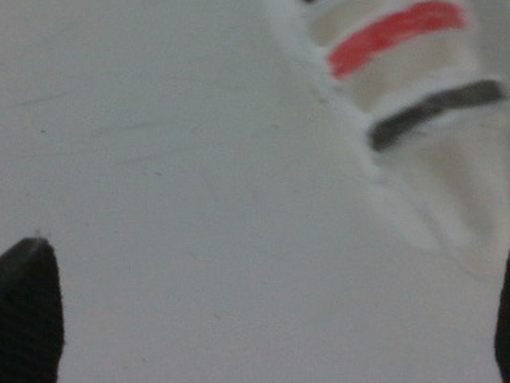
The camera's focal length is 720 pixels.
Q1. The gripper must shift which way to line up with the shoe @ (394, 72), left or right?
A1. right

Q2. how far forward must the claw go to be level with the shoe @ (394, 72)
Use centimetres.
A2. ~8.8 centimetres

